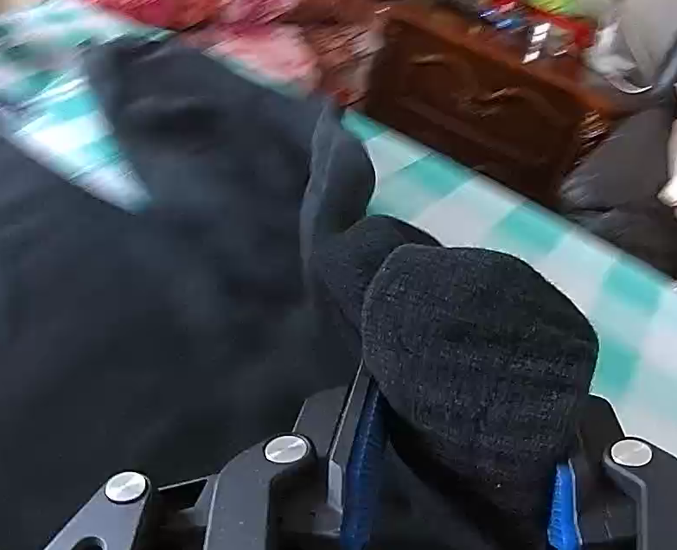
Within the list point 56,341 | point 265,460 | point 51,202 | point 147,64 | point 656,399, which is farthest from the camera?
point 147,64

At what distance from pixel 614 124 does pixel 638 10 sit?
18.86 inches

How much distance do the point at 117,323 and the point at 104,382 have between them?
4.5 centimetres

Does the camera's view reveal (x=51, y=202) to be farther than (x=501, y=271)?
Yes

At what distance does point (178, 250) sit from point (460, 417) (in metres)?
0.307

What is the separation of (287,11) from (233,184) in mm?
864

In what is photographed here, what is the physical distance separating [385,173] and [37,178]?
0.342 meters

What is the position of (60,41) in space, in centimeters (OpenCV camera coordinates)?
(-44.6, -33.1, 68.0)

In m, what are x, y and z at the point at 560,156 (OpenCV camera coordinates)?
(0.463, -0.249, 1.030)

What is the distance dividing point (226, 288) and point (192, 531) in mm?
274

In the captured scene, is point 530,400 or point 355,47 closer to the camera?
point 530,400

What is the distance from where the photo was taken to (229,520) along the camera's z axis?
0.070 m

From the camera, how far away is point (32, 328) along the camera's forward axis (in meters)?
0.307

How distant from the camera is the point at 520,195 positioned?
1111 mm

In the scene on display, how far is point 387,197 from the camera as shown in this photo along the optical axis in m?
0.497

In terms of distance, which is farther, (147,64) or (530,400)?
(147,64)

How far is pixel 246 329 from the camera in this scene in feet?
1.059

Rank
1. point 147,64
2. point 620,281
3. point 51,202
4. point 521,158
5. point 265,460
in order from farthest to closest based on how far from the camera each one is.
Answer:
point 521,158
point 147,64
point 620,281
point 51,202
point 265,460

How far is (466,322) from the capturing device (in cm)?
9.7

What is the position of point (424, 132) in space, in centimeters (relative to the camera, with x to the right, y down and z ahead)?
(19.1, -32.1, 116.1)

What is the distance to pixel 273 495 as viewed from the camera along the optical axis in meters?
0.077

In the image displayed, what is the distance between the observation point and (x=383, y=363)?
0.102 metres

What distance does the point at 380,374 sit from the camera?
0.336 feet
